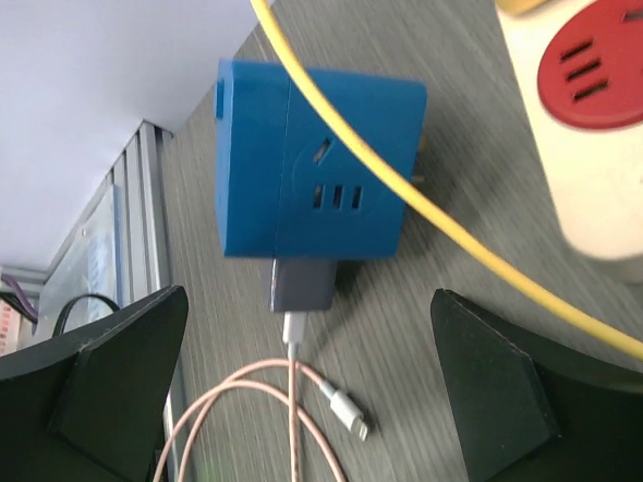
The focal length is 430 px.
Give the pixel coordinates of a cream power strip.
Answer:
[606,128]

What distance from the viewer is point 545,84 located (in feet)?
0.37

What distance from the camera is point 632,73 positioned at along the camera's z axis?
9.8cm

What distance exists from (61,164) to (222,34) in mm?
208

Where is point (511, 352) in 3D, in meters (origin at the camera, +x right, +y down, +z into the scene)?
(0.041, 0.024, 0.092)

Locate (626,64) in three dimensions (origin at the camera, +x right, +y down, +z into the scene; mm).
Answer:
(70, -40, 99)

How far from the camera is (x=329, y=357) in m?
0.18

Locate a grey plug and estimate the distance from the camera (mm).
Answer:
(301,284), 167 mm

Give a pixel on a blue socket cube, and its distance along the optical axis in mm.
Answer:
(319, 172), 127 mm

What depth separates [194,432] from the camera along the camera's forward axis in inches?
9.32

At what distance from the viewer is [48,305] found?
49.4cm

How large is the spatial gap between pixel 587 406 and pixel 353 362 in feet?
0.37

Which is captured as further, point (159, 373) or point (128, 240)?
point (128, 240)

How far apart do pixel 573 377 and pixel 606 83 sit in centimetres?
7.3

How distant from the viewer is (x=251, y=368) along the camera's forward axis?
8.50 inches

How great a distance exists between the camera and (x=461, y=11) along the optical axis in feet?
0.57

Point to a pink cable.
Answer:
[291,424]

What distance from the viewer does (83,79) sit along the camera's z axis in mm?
340

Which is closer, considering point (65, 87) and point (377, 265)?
point (377, 265)

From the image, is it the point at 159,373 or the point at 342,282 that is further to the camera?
the point at 342,282

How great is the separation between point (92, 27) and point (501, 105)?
300 mm
